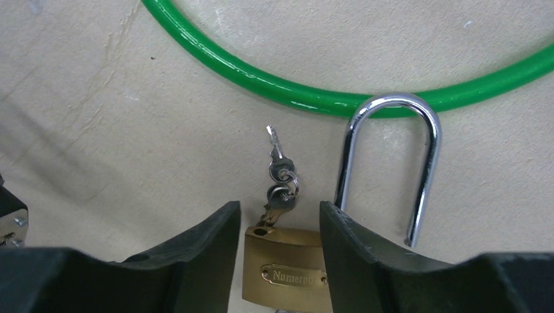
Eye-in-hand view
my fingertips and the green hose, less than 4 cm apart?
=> Nope.
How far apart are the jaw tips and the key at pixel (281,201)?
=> About 1.5 cm.
